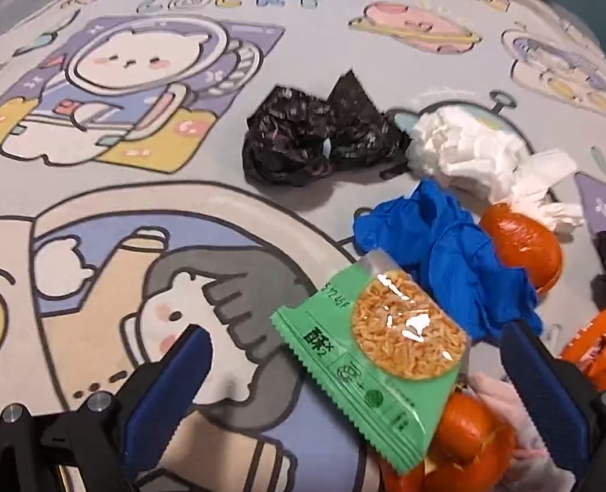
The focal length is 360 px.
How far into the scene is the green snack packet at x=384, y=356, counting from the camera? 127 mm
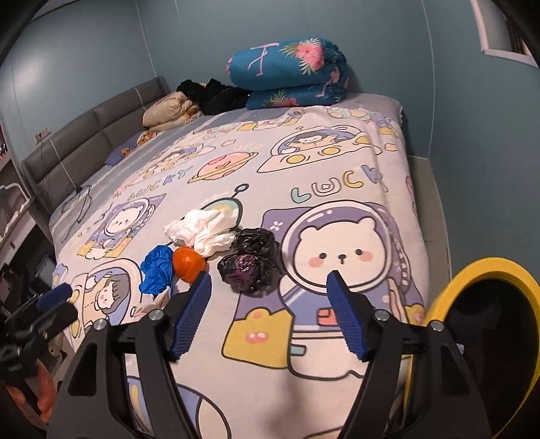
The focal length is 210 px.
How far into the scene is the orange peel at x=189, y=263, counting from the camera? 278 mm
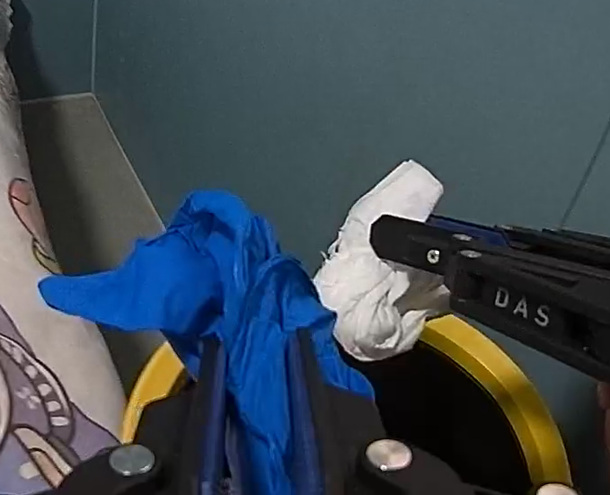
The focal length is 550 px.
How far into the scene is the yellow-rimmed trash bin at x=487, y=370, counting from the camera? 368 mm
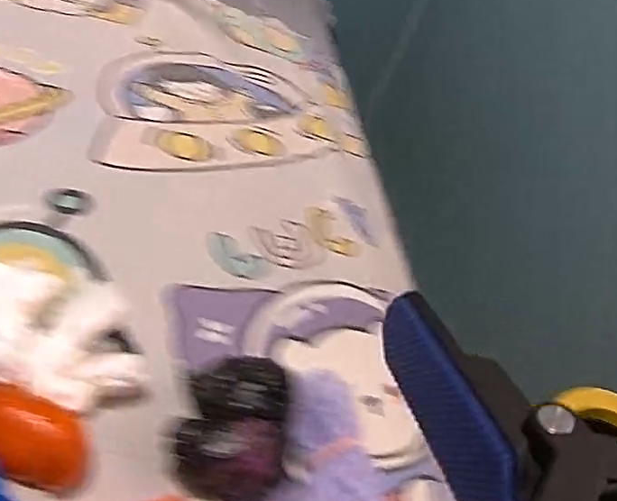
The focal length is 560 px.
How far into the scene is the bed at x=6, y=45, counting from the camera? 531 mm
